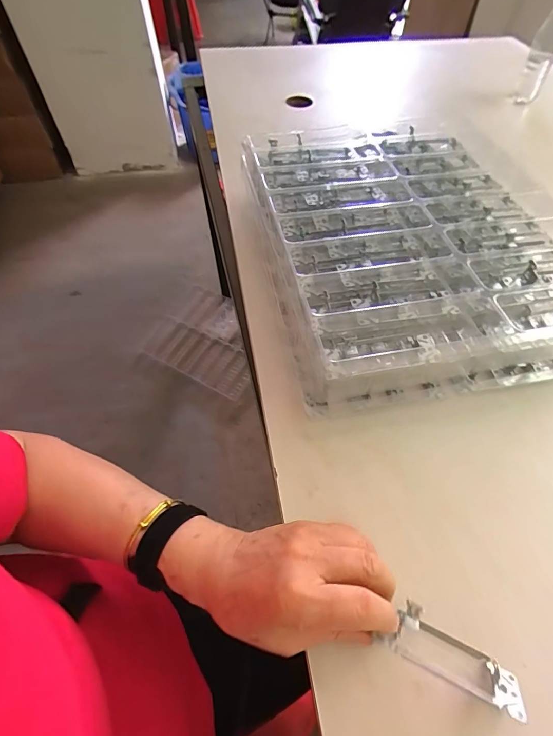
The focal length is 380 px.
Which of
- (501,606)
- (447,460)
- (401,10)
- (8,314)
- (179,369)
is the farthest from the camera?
(401,10)

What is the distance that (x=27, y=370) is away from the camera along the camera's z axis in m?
1.360

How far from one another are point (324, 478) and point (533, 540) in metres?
0.187

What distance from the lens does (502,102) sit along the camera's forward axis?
32.25 inches

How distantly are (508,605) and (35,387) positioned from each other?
144.6 centimetres

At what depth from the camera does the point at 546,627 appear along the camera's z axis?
0.272 m

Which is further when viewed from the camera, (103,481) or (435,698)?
(103,481)

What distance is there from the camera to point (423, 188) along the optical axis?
495mm

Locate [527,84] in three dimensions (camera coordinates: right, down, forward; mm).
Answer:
(518, -581, 787)

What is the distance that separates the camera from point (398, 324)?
1.181 feet

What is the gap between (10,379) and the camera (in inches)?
52.11

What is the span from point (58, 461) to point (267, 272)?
315 millimetres

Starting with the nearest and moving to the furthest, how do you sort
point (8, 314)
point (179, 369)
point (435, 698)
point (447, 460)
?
point (435, 698)
point (447, 460)
point (179, 369)
point (8, 314)

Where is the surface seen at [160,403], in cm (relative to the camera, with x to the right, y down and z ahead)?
(-37.8, 12.1, 126.9)

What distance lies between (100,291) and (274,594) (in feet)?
5.337

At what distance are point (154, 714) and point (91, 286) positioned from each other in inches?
63.68

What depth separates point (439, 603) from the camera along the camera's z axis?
11.15 inches

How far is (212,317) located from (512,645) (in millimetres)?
1295

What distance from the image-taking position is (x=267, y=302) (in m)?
0.483

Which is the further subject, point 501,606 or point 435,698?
point 501,606

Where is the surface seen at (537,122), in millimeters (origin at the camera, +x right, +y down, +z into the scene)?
(549, -512, 797)

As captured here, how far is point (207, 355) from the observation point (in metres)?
1.341

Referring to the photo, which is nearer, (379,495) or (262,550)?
(262,550)
